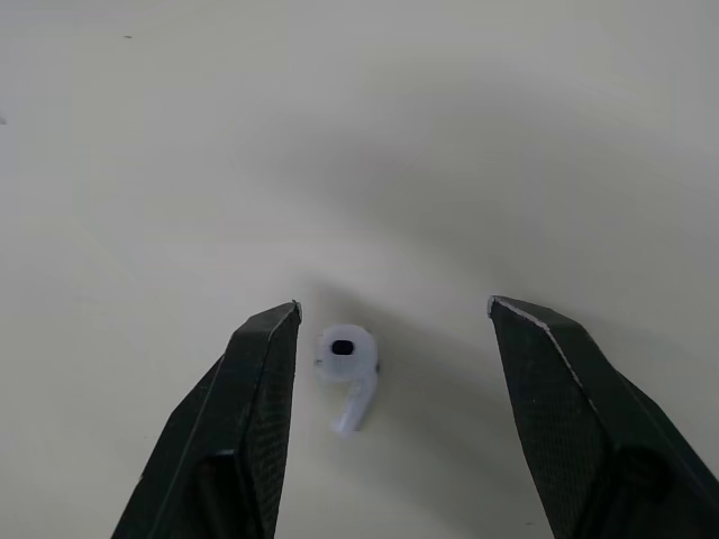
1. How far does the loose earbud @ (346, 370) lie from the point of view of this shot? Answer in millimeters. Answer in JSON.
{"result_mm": 117}
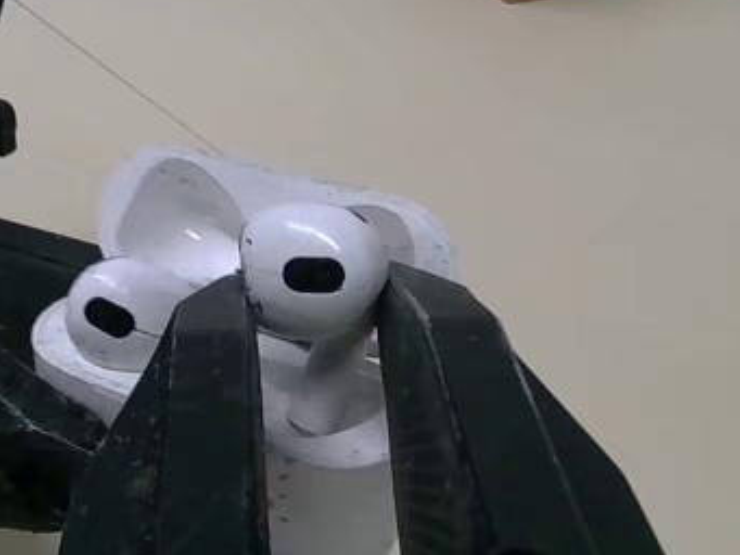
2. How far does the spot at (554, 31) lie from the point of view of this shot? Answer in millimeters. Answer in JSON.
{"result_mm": 516}
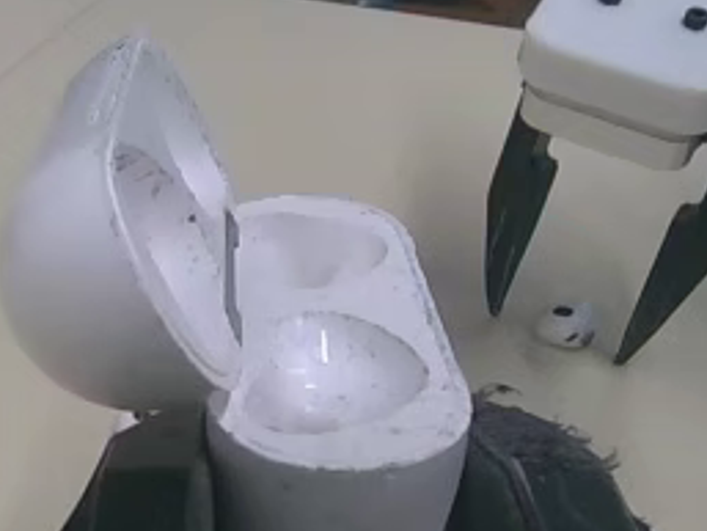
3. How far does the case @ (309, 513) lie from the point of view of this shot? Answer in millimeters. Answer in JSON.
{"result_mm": 77}
